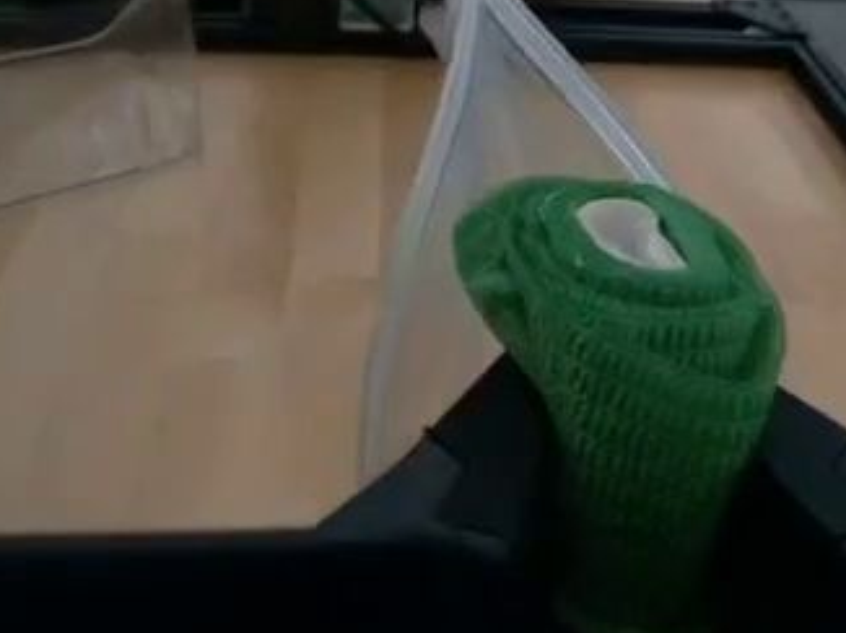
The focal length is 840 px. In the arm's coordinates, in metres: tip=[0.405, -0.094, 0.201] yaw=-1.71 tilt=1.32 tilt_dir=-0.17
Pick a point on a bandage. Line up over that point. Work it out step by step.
Bandage: at (621, 346)
Spot straight below the gripper: (612, 366)
Gap right in the picture ≈ -0.005 m
Gap up in the picture ≈ -0.021 m (measured parallel to the ground, though from here the point appears above the landing spot)
Picture right, in the arm's axes = (cos(yaw), sin(yaw)) = (cos(-1.71), sin(-1.71)) = (-0.139, -0.990)
Picture up, in the arm's axes = (-sin(yaw), cos(yaw)) = (0.990, -0.139)
Move = gap right × picture right + gap up × picture up = -0.005 × (-0.139, -0.990) + (-0.021) × (0.990, -0.139) = (-0.020, 0.008) m
Target = tip + move = (0.405, -0.094) + (-0.020, 0.008) = (0.385, -0.086) m
Length of the move = √((-0.020)² + 0.008²) = 0.022 m
Already lined up (within 0.02 m)? 0.022 ≥ 0.02, so no
